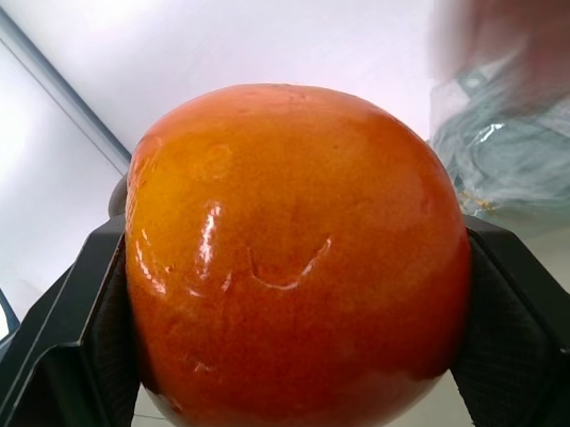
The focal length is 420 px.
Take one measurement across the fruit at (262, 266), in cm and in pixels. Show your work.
True size ≈ 5.6 cm
Edge pixels: (127, 266), (469, 266)
Size in the image = 469 − 127 = 342 px
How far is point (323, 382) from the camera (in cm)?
6.0
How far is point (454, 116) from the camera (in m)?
0.41
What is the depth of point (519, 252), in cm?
7.0
